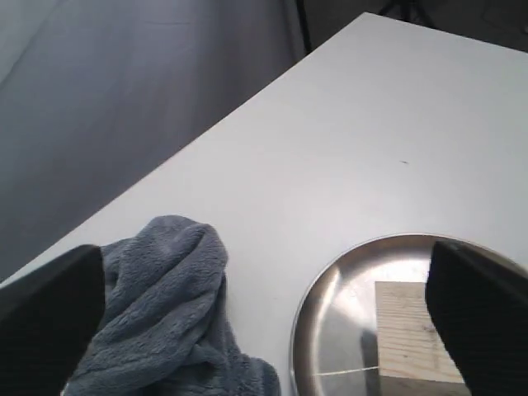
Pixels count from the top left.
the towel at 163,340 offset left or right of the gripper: left 8.7 cm
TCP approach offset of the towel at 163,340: 18.1 cm
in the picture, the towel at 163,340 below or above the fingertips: below
